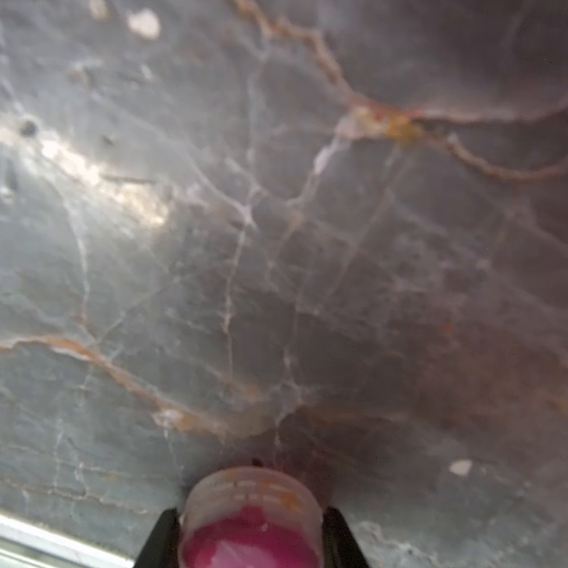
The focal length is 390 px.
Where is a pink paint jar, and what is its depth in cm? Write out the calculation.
Position in the image: (251, 544)
Opposite edges: (182, 536), (320, 536)
Size in the image = 320 - 182 = 138 px
Real size ≈ 3.1 cm
Distance from the camera = focal length · real size / size in the image = 390 · 3.1 / 138 = 8.8 cm
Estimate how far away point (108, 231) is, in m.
0.068
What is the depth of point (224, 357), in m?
0.079
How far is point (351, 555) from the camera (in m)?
0.078
